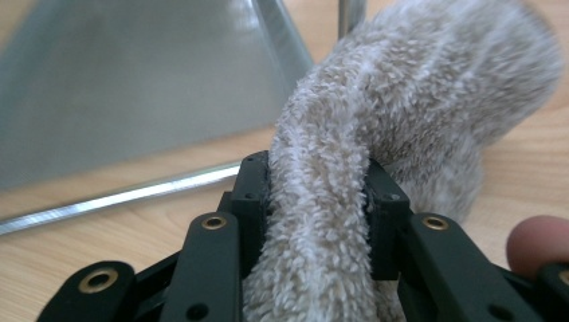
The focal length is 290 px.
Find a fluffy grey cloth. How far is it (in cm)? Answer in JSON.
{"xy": [376, 134], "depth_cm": 9.2}
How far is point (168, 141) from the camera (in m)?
0.184
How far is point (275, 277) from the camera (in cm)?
6.9
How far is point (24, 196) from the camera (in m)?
0.172
